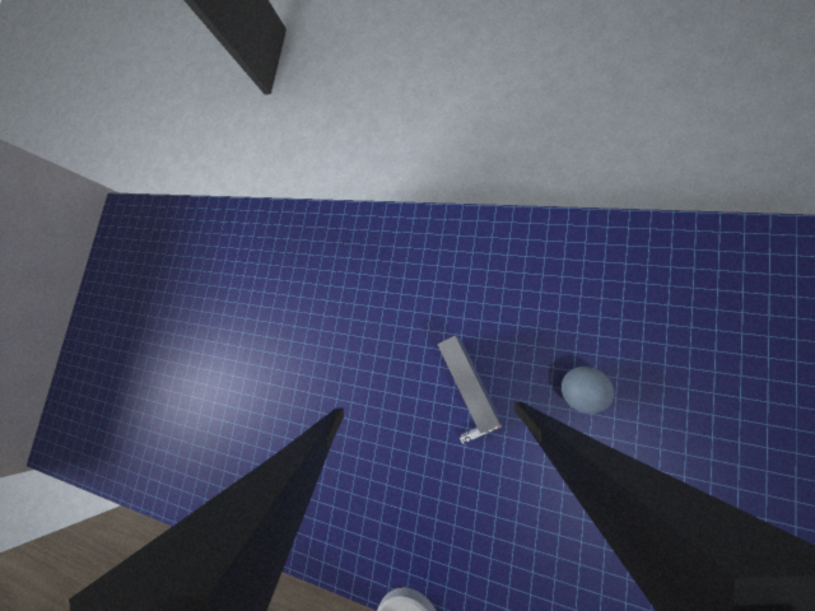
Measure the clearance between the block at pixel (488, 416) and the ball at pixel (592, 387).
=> 0.08 m.
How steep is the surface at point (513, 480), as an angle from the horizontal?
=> 0 deg.
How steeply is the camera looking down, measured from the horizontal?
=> 72 deg.
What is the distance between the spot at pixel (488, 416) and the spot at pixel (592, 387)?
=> 0.13 m.
